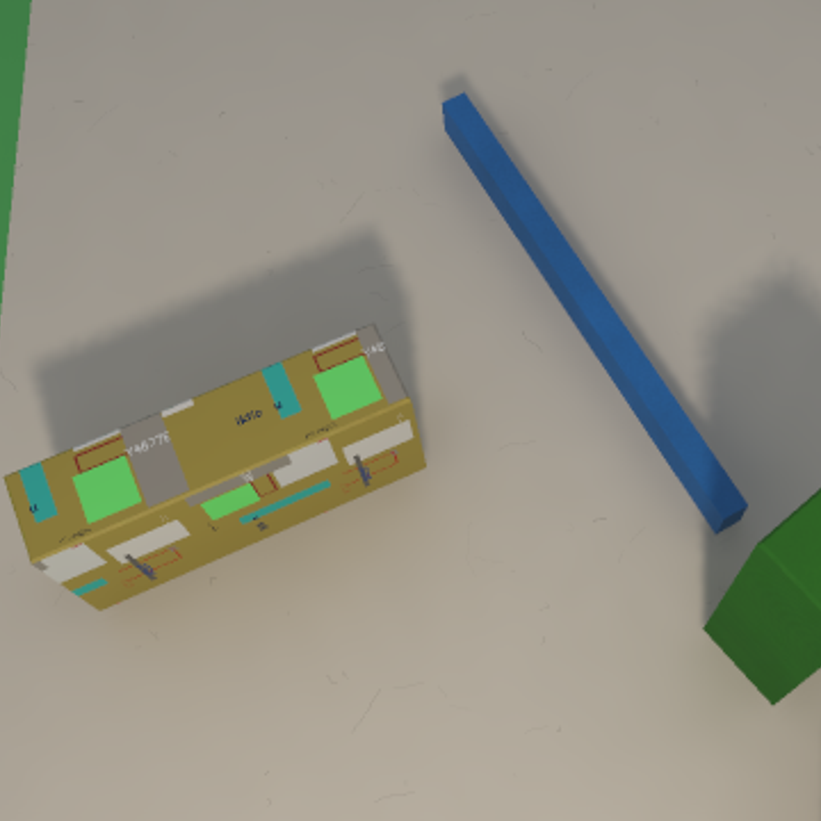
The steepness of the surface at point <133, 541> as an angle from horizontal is 90°.
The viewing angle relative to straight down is 23°.
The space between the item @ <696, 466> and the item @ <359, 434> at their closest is 62 mm.
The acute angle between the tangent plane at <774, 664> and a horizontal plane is 90°.
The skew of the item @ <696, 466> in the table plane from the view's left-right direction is 62°.
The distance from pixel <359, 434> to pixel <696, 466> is 99 mm.
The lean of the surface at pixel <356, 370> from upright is 90°.
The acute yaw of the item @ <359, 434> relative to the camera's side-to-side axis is 23°.
